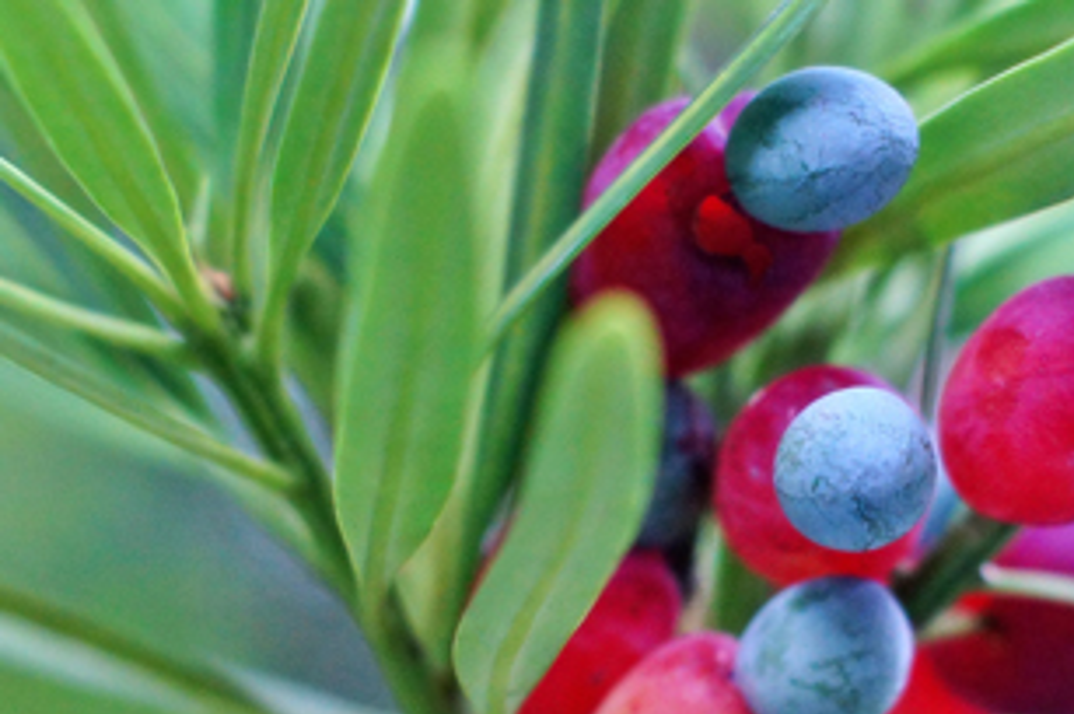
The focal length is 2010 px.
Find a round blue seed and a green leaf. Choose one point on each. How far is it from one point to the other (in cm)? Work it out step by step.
Round blue seed: at (820, 148), depth ~ 10.2 cm
Green leaf: at (414, 323), depth ~ 9.3 cm
Gap across the image ~ 2.1 cm
Depth gap = 10.2 - 9.3 = 0.9 cm
Total distance = sqrt(gap across the image**2 + depth gap**2) = sqrt(2.1**2 + 0.9**2) = 2.3 cm
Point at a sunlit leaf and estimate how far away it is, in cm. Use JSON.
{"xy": [568, 505], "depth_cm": 9.4}
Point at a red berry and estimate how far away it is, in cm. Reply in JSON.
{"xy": [694, 246], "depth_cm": 11.2}
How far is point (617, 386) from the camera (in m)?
0.087
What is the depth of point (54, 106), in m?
0.101
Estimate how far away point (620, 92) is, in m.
0.123
